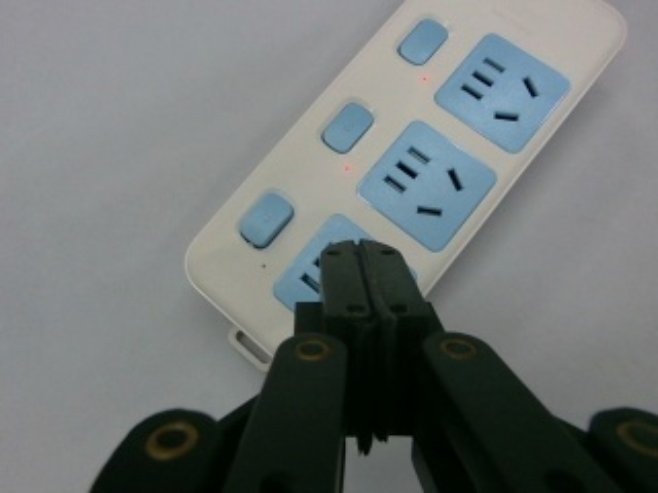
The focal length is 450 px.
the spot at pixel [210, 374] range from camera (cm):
16.8
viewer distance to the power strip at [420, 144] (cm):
15.1
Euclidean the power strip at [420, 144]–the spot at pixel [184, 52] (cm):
12.0
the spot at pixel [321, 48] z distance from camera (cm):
19.4
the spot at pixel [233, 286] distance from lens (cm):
14.5
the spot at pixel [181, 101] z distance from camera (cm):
19.4
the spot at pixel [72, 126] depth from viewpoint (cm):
19.5
